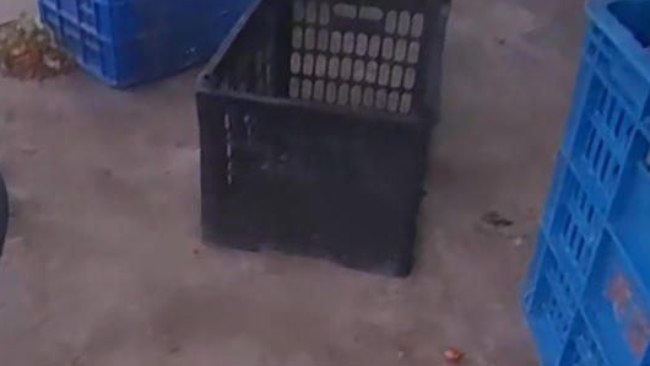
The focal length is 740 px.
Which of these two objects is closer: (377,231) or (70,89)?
(377,231)

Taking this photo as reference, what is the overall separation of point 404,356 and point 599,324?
1.651 ft

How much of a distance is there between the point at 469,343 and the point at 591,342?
0.52 m

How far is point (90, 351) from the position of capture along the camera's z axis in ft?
3.35

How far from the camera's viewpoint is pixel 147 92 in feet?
5.24

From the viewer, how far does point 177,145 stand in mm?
1445

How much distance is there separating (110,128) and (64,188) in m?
0.25

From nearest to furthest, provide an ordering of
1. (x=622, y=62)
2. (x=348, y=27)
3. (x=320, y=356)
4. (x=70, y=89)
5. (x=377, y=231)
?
1. (x=622, y=62)
2. (x=320, y=356)
3. (x=377, y=231)
4. (x=348, y=27)
5. (x=70, y=89)

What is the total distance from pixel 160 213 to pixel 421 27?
58.0cm

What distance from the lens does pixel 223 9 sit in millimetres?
1567

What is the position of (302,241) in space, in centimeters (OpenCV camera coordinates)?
(-3.6, 9.2, 116.6)

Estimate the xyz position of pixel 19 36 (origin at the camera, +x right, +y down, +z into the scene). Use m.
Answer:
(-0.686, -0.328, 1.640)

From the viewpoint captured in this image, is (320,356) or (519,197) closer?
(320,356)

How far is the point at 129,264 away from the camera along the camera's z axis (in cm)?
114.9

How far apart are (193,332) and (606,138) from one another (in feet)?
2.24

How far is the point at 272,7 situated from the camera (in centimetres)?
134.0

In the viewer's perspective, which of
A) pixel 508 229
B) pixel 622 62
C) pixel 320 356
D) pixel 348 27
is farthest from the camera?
pixel 348 27

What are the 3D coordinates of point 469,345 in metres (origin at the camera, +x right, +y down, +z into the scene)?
(0.211, 0.238, 1.083)

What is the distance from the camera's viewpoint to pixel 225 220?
3.804 feet

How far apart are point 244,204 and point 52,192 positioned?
37.4 cm

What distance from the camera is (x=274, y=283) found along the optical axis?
1119mm

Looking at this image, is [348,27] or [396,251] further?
[348,27]

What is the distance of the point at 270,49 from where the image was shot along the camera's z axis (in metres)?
1.45
